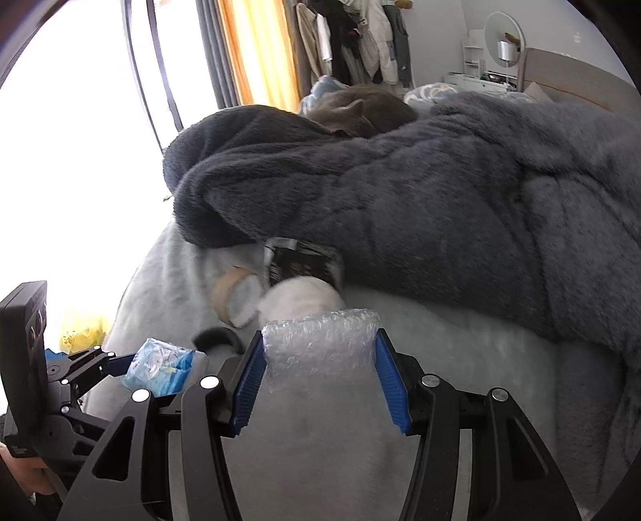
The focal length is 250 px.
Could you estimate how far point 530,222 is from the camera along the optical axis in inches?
7.00

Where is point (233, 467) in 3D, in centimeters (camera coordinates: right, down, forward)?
(-6.0, 13.4, 11.9)

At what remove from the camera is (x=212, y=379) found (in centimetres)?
7.4

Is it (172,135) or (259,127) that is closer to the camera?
(259,127)

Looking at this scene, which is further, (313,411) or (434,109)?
(434,109)

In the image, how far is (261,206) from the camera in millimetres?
233

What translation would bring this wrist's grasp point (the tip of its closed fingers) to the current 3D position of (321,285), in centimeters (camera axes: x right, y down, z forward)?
(0.0, -2.4, 6.6)

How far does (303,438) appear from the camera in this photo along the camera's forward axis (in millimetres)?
136

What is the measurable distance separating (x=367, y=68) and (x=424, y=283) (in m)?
1.980

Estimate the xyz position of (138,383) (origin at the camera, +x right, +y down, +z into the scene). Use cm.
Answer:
(-14.5, 9.0, 13.9)

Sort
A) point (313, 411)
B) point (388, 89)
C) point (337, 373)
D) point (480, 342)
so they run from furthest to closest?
point (388, 89), point (480, 342), point (313, 411), point (337, 373)

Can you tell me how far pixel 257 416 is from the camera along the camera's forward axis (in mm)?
151

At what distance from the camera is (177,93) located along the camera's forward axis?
4.837 feet

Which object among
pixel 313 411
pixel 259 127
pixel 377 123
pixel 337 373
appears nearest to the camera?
pixel 337 373

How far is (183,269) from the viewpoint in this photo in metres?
0.287

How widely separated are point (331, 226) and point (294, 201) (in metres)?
0.047

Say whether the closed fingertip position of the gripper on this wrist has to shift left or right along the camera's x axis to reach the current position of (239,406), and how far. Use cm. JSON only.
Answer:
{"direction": "left", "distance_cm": 2.7}

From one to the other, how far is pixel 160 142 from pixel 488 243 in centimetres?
252.0

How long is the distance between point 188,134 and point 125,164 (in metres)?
1.672

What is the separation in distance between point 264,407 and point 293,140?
337 mm

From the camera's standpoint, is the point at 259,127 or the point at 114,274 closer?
the point at 259,127

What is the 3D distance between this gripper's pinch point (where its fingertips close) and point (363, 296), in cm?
10.9

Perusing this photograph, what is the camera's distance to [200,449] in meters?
0.043

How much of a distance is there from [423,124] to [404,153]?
0.078m

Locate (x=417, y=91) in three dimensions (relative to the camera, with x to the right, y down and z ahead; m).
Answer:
(0.341, -0.627, 0.652)

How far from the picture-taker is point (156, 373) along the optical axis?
5.74 inches

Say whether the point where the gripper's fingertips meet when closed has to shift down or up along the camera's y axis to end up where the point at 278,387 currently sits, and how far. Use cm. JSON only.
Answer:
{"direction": "down", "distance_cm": 2.4}
